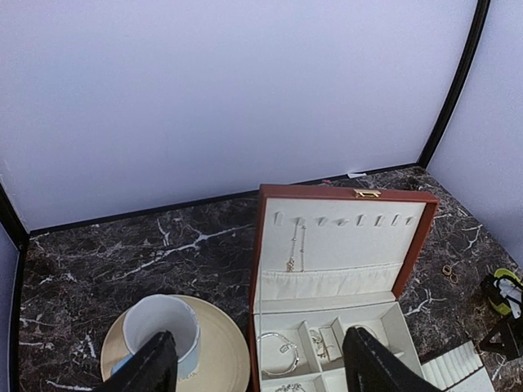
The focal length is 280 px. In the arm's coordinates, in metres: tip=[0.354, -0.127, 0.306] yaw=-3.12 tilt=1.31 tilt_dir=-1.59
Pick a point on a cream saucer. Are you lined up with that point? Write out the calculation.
Cream saucer: pixel (224, 367)
Going straight down, the gripper lands: below the image
Error right in the image: about -0.009 m
Error up in the image: about 0.071 m
Image right, in the arm's axes = (cos(yaw), sin(yaw)) = (cos(-3.12), sin(-3.12)) = (-1.000, -0.022)
Image up, in the arm's axes = (-sin(yaw), cos(yaw)) = (0.022, -1.000)
Move = error right * image right + error up * image up = -0.009 * (-1.000, -0.022) + 0.071 * (0.022, -1.000) = (0.011, -0.071) m
Target = tip + move = (0.354, -0.127) + (0.011, -0.071) = (0.365, -0.198) m
Length of the move = sqrt(0.011^2 + (-0.071)^2) = 0.072 m
Lined up (within 0.02 m)? 0.072 >= 0.02, so no
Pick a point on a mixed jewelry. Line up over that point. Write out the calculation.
Mixed jewelry: pixel (289, 346)
Going straight down, the gripper lands: below the image
Error right in the image: about 0.082 m
Error up in the image: about 0.107 m
Image right, in the arm's axes = (cos(yaw), sin(yaw)) = (cos(-3.12), sin(-3.12)) = (-1.000, -0.022)
Image up, in the arm's axes = (-sin(yaw), cos(yaw)) = (0.022, -1.000)
Move = error right * image right + error up * image up = 0.082 * (-1.000, -0.022) + 0.107 * (0.022, -1.000) = (-0.080, -0.109) m
Target = tip + move = (0.354, -0.127) + (-0.080, -0.109) = (0.274, -0.236) m
Length of the move = sqrt((-0.080)^2 + (-0.109)^2) = 0.135 m
Lined up to begin with (within 0.02 m)? 0.135 >= 0.02, so no
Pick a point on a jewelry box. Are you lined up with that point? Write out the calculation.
Jewelry box: pixel (337, 249)
Going straight down, the gripper lands: below the image
Error right in the image: about 0.120 m
Error up in the image: about 0.182 m
Image right, in the arm's axes = (cos(yaw), sin(yaw)) = (cos(-3.12), sin(-3.12)) = (-1.000, -0.022)
Image up, in the arm's axes = (-sin(yaw), cos(yaw)) = (0.022, -1.000)
Move = error right * image right + error up * image up = 0.120 * (-1.000, -0.022) + 0.182 * (0.022, -1.000) = (-0.116, -0.185) m
Target = tip + move = (0.354, -0.127) + (-0.116, -0.185) = (0.238, -0.312) m
Length of the move = sqrt((-0.116)^2 + (-0.185)^2) = 0.218 m
Lined up (within 0.02 m)? 0.218 >= 0.02, so no
